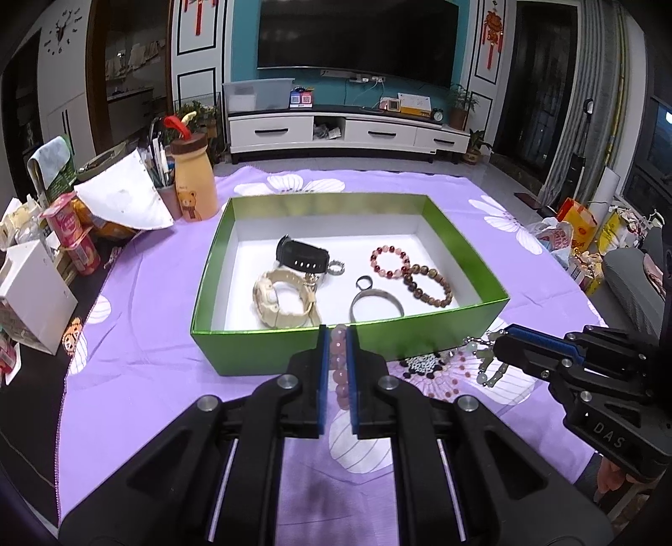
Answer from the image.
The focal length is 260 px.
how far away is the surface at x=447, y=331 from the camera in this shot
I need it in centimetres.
21.5 cm
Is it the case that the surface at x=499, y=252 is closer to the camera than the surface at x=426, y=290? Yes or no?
no
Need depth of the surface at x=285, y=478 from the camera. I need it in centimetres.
14.7 cm
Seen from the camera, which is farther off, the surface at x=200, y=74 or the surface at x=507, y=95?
the surface at x=507, y=95
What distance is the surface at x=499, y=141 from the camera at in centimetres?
228.2 cm
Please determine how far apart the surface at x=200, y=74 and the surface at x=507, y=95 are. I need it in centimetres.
300.2 cm
